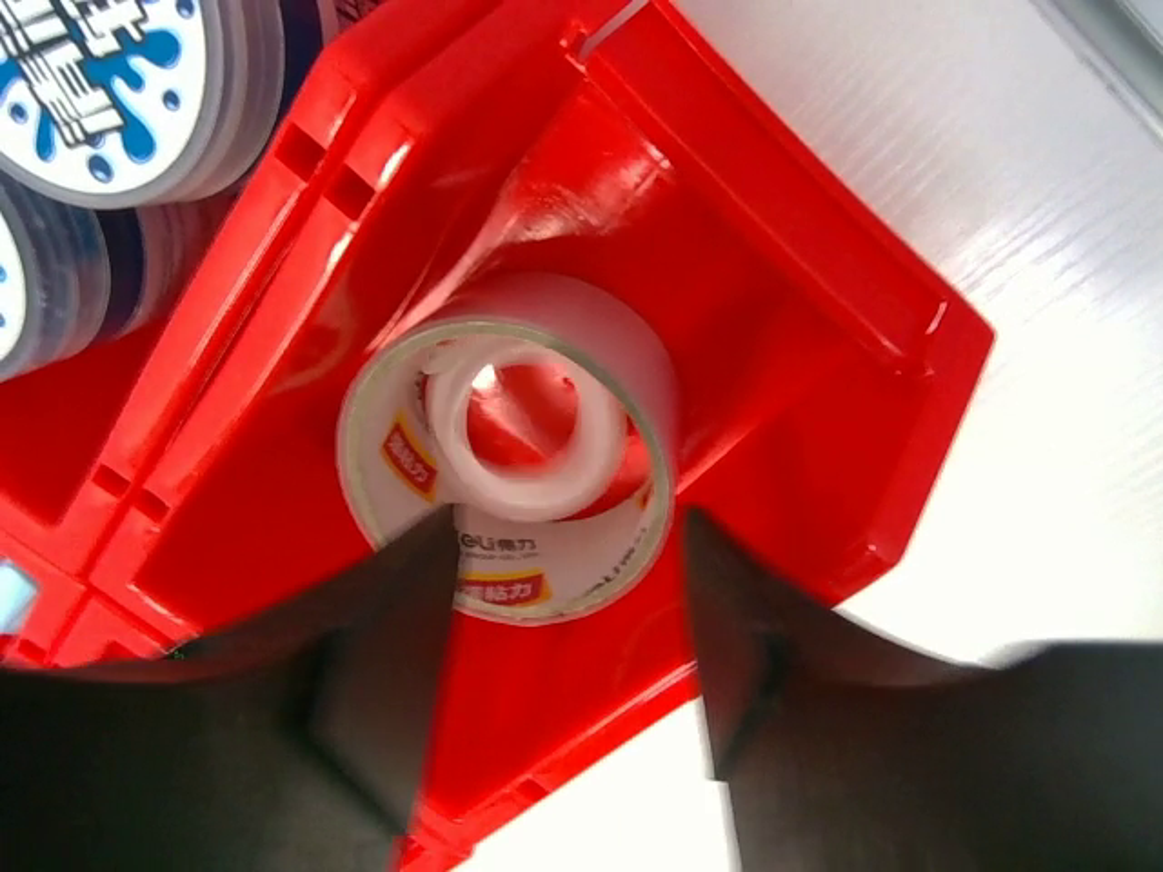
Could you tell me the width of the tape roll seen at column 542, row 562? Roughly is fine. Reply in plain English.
That'd be about 81 mm.
